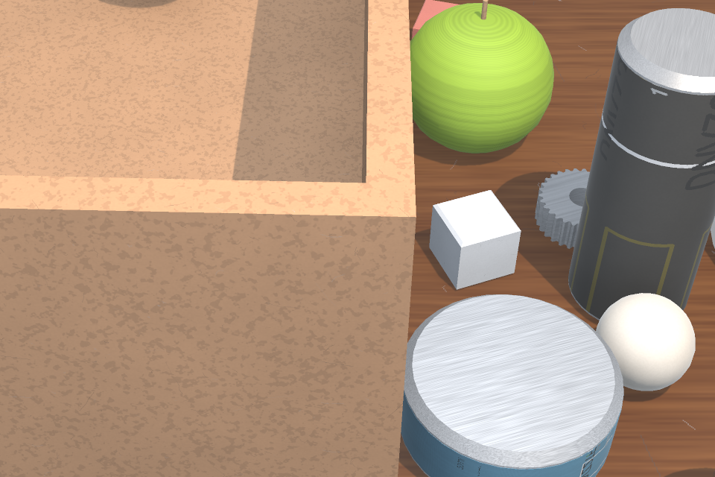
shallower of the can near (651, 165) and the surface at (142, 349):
surface at (142, 349)
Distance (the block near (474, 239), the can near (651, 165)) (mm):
92
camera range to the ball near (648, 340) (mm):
438
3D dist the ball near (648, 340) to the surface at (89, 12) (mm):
391
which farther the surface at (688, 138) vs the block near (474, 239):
block near (474, 239)
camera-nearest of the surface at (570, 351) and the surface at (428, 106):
surface at (570, 351)
